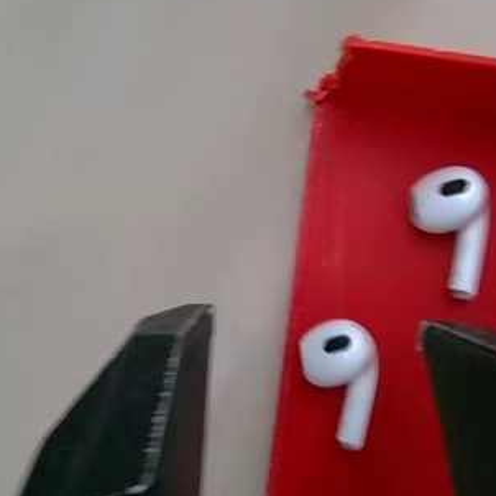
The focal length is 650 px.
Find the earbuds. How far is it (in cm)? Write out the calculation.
Location: (342, 368)
Edges: (333, 321), (351, 448)
Apparent span = sqrt((351 - 333)^2 + (448 - 321)^2) = 128 px
Physical span: about 2.8 cm
Distance = focal length * physical span / apparent span = 650 * 2.8 / 128 = 14.2 cm
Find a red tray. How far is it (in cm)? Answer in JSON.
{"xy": [324, 196], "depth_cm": 14.8}
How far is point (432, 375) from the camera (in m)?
0.110
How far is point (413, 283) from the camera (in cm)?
15.0
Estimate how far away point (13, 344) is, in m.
0.144
